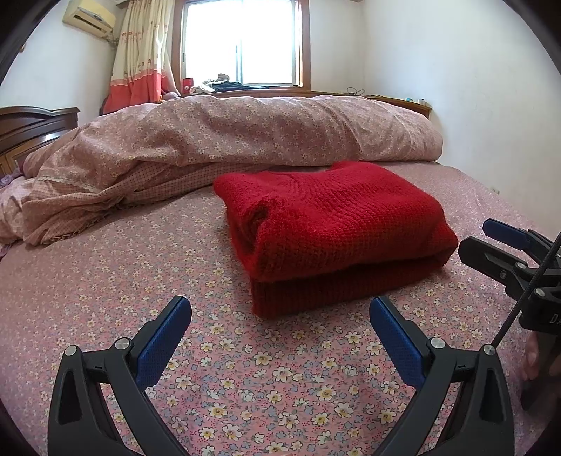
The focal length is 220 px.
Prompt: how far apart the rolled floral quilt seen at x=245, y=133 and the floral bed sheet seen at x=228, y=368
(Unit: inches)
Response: approx 14.2 inches

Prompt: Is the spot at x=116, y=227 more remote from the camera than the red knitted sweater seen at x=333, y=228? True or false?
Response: true

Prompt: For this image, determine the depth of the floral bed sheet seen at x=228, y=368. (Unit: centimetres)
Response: Roughly 12.9 centimetres.

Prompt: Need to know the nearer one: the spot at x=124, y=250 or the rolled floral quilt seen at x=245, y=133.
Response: I'd say the spot at x=124, y=250.

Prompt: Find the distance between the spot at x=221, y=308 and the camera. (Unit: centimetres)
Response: 17.5 centimetres.

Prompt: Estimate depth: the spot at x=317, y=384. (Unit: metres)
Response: Depth: 0.117 metres.

